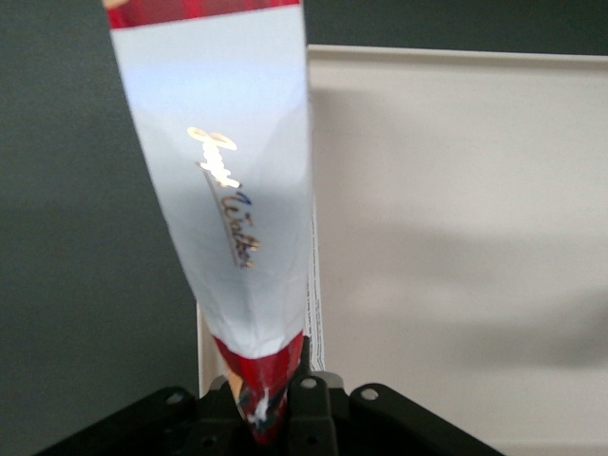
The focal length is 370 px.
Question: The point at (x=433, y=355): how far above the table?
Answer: About 0.0 cm

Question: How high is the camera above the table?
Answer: About 23.2 cm

